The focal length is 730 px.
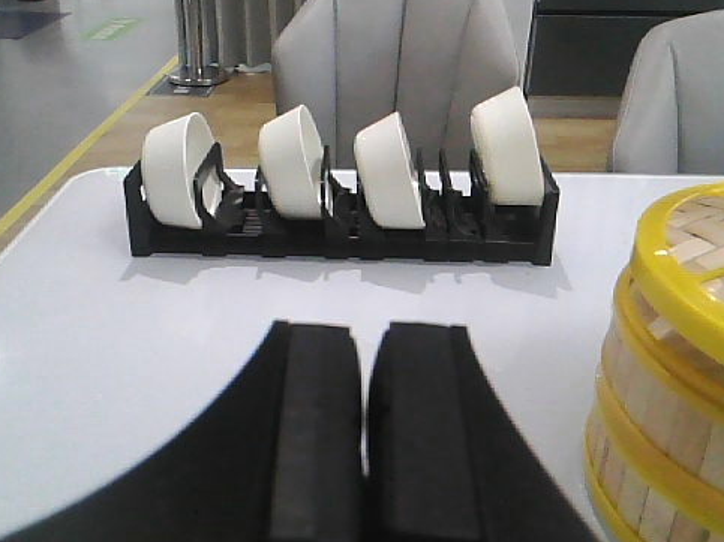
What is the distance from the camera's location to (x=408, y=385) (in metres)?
0.106

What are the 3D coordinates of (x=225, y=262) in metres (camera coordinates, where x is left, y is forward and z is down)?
(0.131, 0.709, -0.008)

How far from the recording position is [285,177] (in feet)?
2.266

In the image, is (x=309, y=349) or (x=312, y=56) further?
(x=312, y=56)

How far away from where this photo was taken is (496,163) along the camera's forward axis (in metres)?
0.681

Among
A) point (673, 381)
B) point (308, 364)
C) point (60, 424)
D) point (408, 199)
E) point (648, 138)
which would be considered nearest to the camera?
point (308, 364)

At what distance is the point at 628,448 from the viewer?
1.354 ft

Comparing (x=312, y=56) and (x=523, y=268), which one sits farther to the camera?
(x=312, y=56)

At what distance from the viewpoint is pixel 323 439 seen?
9.4cm

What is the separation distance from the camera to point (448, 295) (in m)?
0.667

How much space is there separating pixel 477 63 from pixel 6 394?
1.165 m

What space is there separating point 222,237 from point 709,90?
0.759 meters

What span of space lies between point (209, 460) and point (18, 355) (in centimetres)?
55.3

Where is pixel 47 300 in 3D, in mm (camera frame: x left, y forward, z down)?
(272, 646, 25)

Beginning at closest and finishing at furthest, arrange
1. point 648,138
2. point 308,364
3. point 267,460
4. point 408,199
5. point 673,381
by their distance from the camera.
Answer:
point 267,460 → point 308,364 → point 673,381 → point 408,199 → point 648,138

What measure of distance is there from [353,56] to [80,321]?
1.117 metres

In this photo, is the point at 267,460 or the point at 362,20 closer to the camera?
the point at 267,460

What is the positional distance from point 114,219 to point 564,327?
47.3 cm

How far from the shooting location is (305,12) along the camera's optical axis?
1521 mm

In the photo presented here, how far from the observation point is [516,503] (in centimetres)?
8.6

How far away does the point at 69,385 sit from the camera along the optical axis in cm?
54.9

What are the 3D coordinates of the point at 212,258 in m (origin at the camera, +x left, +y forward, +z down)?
(0.146, 0.716, -0.013)

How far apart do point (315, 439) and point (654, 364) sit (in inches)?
12.77
